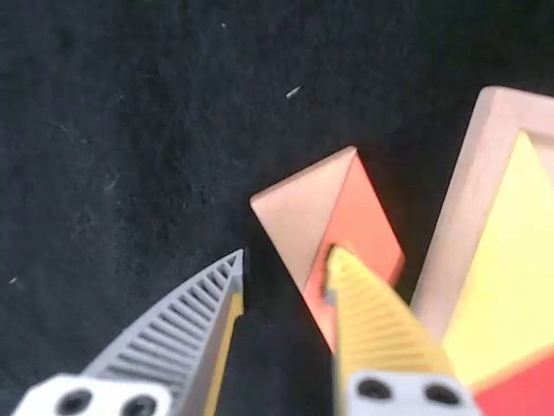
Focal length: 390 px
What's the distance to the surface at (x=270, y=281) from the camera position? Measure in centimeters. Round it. 14 centimeters
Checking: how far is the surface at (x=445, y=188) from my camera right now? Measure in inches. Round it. 5 inches
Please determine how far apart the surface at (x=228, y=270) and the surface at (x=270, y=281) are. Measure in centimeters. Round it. 3 centimeters
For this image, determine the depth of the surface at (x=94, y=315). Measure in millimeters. 146 millimeters
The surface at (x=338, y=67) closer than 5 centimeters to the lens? no
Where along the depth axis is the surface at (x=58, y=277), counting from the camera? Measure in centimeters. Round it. 14 centimeters
